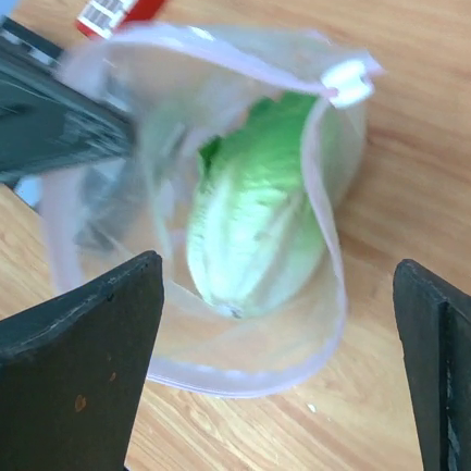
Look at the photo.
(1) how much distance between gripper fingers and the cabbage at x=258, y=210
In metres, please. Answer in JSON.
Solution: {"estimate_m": 0.135}
